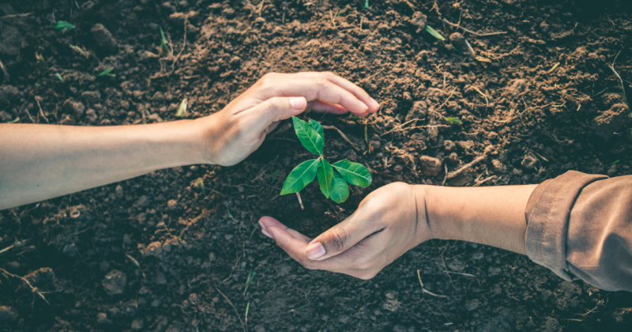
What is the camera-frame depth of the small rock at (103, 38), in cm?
71.6
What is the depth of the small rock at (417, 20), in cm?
69.1
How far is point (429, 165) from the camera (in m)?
0.667
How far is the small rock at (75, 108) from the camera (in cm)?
70.9
